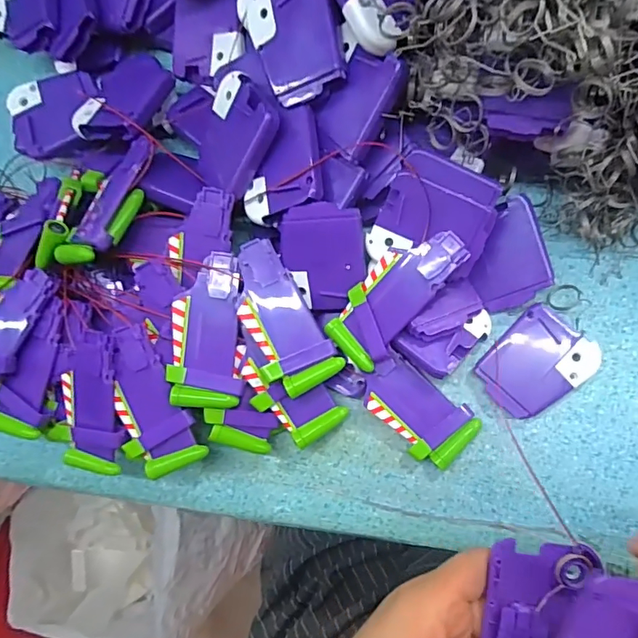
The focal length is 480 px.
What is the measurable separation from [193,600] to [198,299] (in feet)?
1.85

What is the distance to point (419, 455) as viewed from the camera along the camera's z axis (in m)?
0.28

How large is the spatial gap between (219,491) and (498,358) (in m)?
0.20

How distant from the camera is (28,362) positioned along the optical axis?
313 mm

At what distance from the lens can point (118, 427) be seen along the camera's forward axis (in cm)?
29.9

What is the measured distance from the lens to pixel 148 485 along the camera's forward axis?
1.088ft

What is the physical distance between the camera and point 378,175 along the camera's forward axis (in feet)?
0.97

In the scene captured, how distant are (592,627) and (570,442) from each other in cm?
12.3

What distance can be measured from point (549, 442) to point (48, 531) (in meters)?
0.77

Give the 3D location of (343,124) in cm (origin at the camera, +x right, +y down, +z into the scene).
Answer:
(1.5, -10.9, 28.8)

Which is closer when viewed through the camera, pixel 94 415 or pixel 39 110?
pixel 94 415

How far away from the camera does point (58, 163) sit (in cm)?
37.6

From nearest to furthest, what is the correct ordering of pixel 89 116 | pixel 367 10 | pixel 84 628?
pixel 367 10 < pixel 89 116 < pixel 84 628

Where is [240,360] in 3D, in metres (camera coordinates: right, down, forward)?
(-0.046, 0.026, 0.297)

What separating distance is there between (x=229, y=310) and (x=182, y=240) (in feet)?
0.17

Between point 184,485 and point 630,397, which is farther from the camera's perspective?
point 184,485

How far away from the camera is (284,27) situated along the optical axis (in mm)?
286

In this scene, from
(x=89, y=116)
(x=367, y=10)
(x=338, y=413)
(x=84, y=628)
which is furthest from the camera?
(x=84, y=628)

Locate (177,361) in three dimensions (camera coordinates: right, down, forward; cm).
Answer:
(-8.1, 2.6, 29.1)

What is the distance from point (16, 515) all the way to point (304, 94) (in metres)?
0.73

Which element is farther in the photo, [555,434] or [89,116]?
[89,116]

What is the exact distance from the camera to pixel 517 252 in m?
0.28

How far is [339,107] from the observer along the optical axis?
0.942 ft
